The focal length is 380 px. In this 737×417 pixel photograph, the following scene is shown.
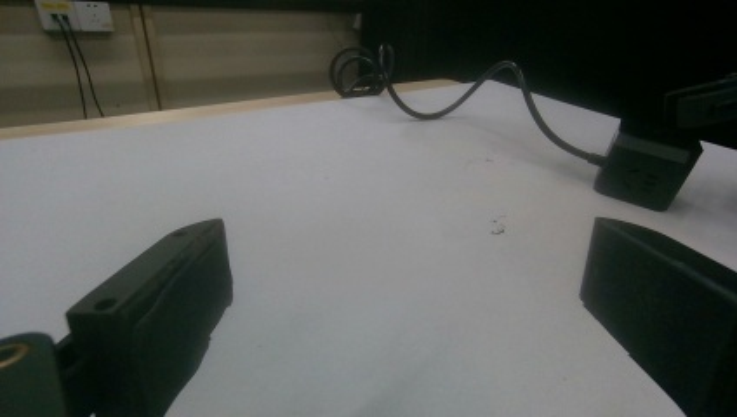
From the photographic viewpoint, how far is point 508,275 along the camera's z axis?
0.23 meters

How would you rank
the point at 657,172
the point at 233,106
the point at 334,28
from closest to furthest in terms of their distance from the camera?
the point at 657,172 < the point at 233,106 < the point at 334,28

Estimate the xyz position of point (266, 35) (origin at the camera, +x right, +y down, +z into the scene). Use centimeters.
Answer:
(-38.4, -66.3, 144.1)

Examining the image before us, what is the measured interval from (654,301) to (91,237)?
26.2 centimetres

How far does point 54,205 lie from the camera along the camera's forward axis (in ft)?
0.79

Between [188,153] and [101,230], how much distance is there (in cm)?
11.4

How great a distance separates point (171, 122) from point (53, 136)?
9.5 centimetres

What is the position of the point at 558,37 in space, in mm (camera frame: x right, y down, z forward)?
(415, -368, 806)

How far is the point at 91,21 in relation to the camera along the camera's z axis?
3.607 feet

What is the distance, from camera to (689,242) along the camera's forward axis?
0.28 meters

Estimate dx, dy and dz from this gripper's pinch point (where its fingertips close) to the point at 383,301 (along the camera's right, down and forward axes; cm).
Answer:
(-0.2, 4.3, 8.8)

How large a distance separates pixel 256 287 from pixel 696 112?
35.2cm

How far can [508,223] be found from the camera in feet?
0.92

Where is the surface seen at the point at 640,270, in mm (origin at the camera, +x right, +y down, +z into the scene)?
(57, 13, 77)

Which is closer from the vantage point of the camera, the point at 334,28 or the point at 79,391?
the point at 79,391

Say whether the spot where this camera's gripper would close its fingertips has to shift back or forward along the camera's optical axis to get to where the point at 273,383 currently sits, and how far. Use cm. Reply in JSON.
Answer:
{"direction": "forward", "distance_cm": 4.2}

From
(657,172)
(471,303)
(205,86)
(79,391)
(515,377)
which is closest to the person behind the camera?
(79,391)

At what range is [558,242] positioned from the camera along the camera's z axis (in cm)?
26.5

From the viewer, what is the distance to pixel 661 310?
0.237ft

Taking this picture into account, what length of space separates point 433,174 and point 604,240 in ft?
0.82

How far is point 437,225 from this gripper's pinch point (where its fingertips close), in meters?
0.16

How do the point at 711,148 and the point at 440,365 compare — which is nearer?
the point at 440,365

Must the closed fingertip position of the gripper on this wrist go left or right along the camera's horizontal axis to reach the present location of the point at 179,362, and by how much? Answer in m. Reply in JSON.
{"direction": "left", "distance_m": 0.043}

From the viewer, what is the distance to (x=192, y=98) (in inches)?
54.90

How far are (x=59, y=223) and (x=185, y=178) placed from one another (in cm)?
8.3

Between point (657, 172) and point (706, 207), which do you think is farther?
point (706, 207)

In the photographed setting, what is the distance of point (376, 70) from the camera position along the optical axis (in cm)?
50.3
